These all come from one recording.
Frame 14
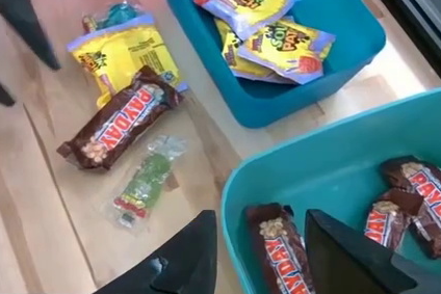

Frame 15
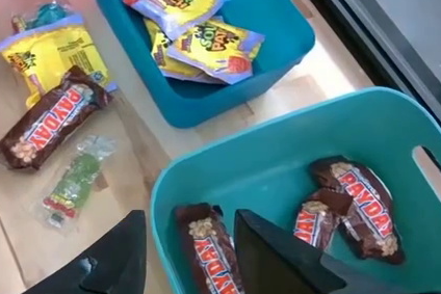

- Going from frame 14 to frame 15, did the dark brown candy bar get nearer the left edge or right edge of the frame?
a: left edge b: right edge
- a
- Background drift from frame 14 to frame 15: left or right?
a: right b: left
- b
